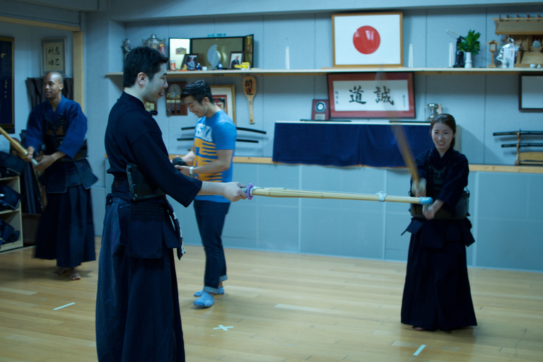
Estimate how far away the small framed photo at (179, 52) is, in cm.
602.0
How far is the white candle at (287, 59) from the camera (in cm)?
550.8
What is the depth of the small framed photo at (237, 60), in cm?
575.8
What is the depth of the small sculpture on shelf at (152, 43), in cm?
600.8
